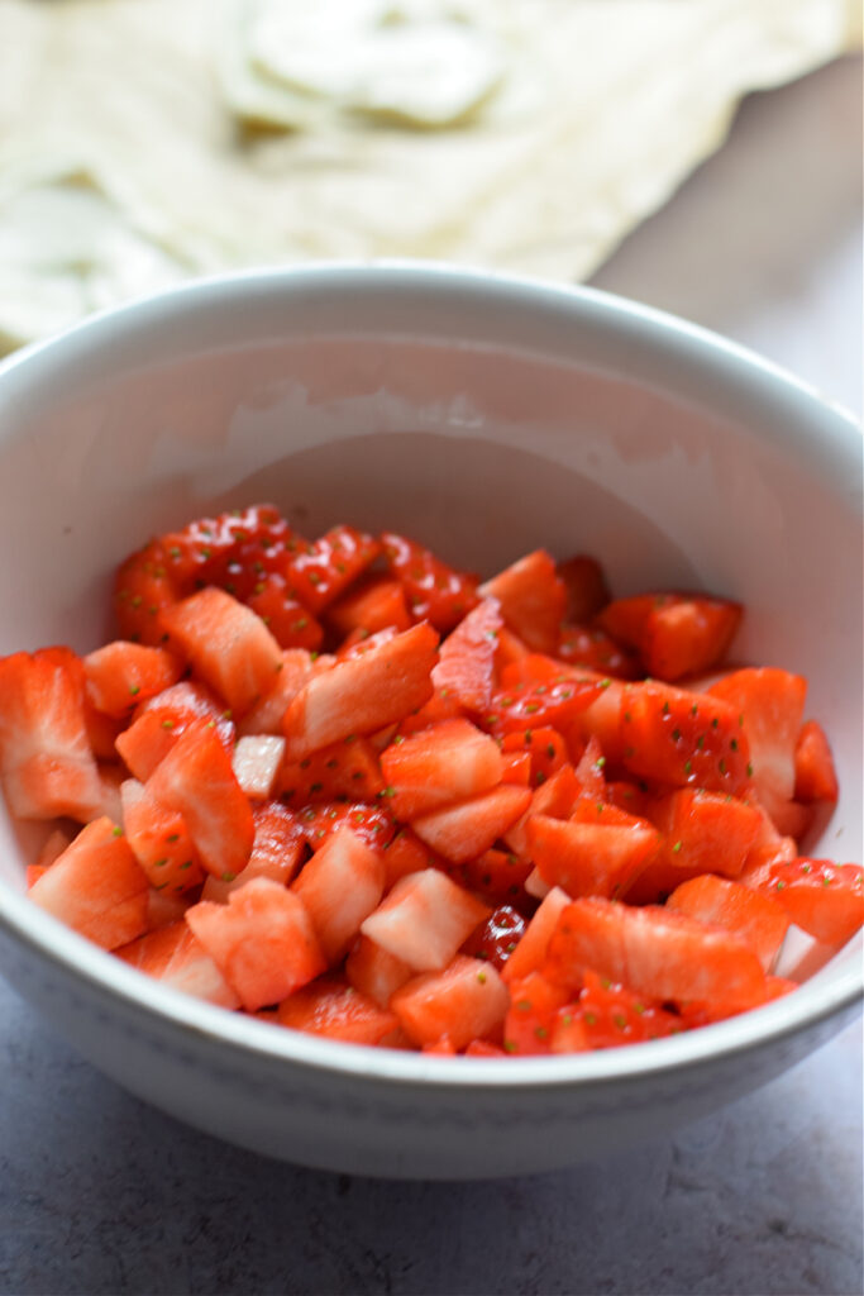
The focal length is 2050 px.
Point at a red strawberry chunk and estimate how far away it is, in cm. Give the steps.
Pixel: (653, 954)
Opposite edges: (552, 933), (762, 975)
Span in the image = √((762 − 552)² + (975 − 933)²) = 214 px
Actual span ≈ 2.8 cm
Depth = focal length × actual span / span in the image = 2050 × 2.8 / 214 = 26.8 cm
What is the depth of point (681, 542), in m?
0.350
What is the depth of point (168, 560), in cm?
33.4
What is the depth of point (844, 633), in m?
0.325
